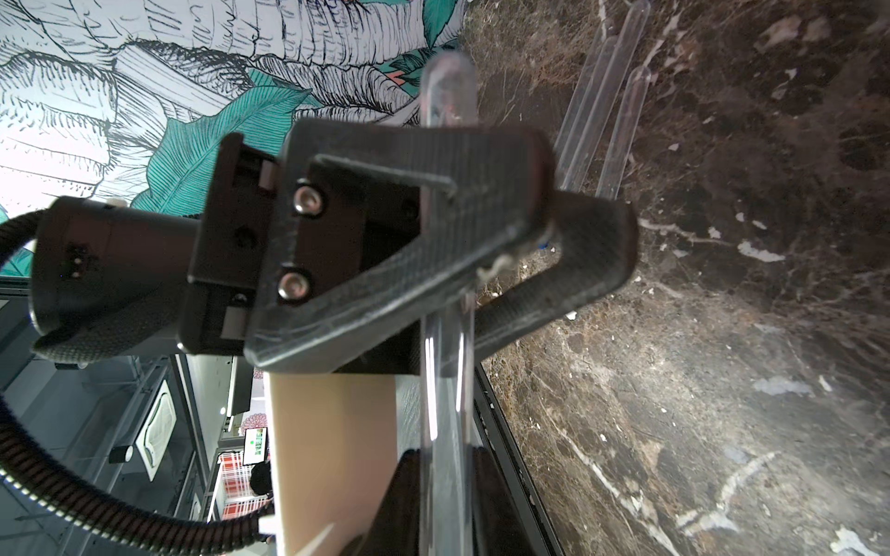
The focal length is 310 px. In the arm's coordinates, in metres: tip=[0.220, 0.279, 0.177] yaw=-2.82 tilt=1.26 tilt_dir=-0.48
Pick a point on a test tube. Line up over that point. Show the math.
Test tube: at (638, 82)
Where the gripper would land: (733, 434)
Error right in the picture ≈ -0.004 m
Error up in the picture ≈ 0.218 m
Picture right, in the arm's axes = (cos(yaw), sin(yaw)) = (cos(-2.82), sin(-2.82)) = (-0.949, -0.316)
Picture up, in the arm's axes = (-sin(yaw), cos(yaw)) = (0.316, -0.949)
Move = error right · picture right + error up · picture up = -0.004 · (-0.949, -0.316) + 0.218 · (0.316, -0.949) = (0.073, -0.206) m
New position = tip + move = (0.220, 0.279) + (0.073, -0.206) = (0.293, 0.073) m
Length of the move = √(0.073² + (-0.206)²) = 0.219 m
Lined up before the move (within 0.02 m)? 0.219 ≥ 0.02, so no
